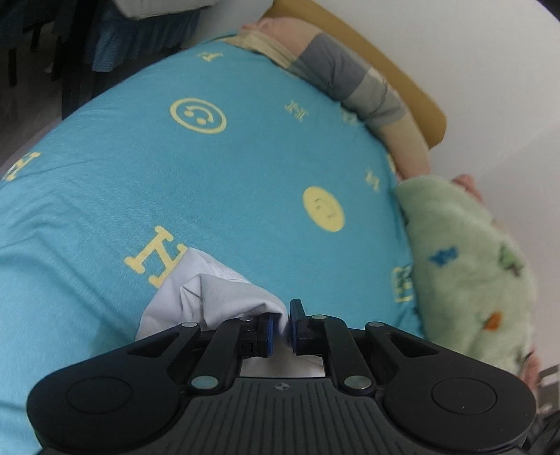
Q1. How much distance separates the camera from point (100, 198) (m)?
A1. 0.174 metres

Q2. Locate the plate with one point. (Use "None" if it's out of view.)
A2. None

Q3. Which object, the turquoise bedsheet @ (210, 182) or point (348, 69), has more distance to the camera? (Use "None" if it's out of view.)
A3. Point (348, 69)

